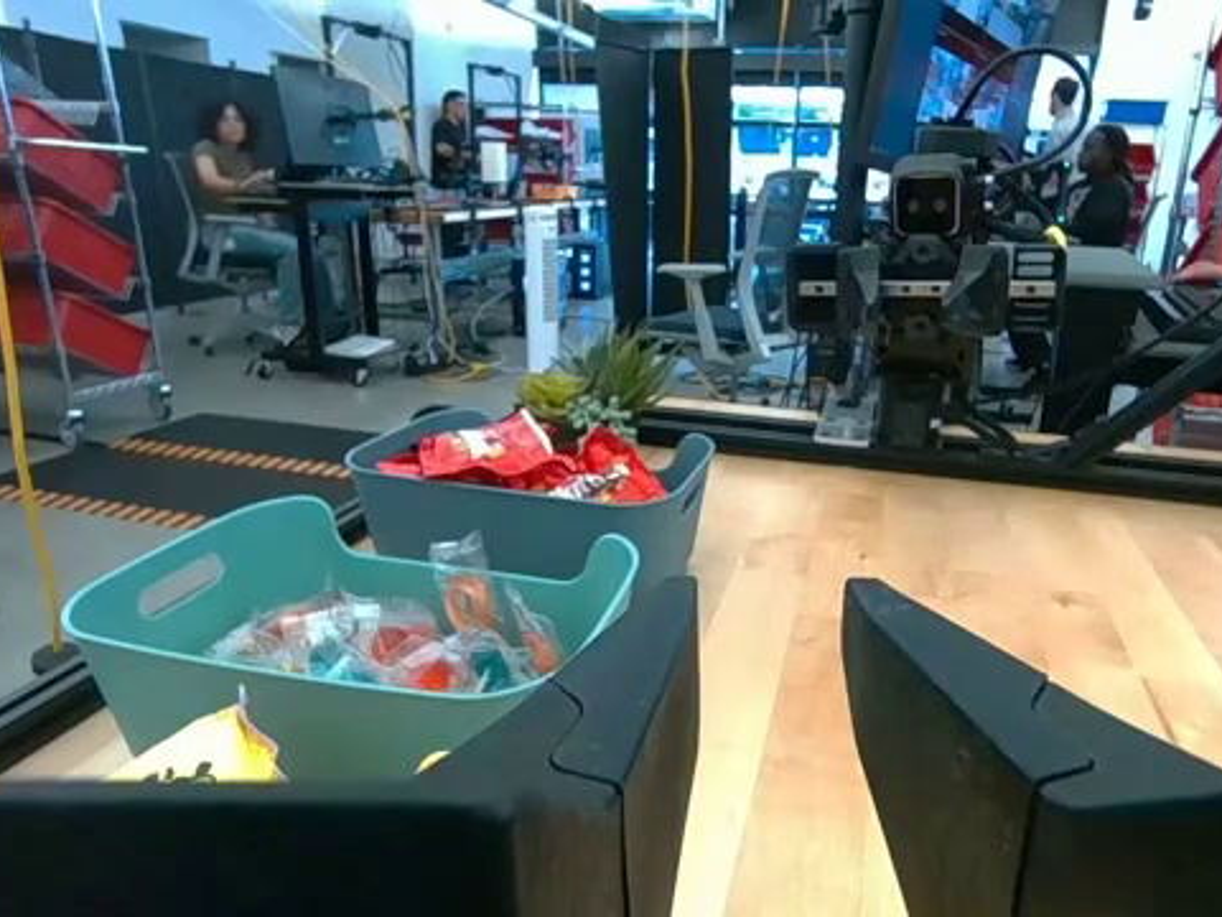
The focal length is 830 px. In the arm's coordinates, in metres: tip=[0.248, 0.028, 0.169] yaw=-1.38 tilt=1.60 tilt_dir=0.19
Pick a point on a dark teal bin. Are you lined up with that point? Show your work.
Dark teal bin: at (538, 526)
Going straight down, the gripper lands: below the image
Offset right in the image ≈ -0.100 m
Offset up in the image ≈ 0.307 m
Image right, in the arm's axes = (cos(yaw), sin(yaw)) = (cos(-1.38), sin(-1.38)) = (0.190, -0.982)
Image up, in the arm's axes = (-sin(yaw), cos(yaw)) = (0.982, 0.190)
Move = offset right × image right + offset up × image up = -0.100 × (0.190, -0.982) + 0.307 × (0.982, 0.190) = (0.282, 0.157) m
New position = tip + move = (0.248, 0.028) + (0.282, 0.157) = (0.530, 0.185) m
Length of the move = √(0.282² + 0.157²) = 0.323 m
Lined up (within 0.02 m)? 0.323 ≥ 0.02, so no
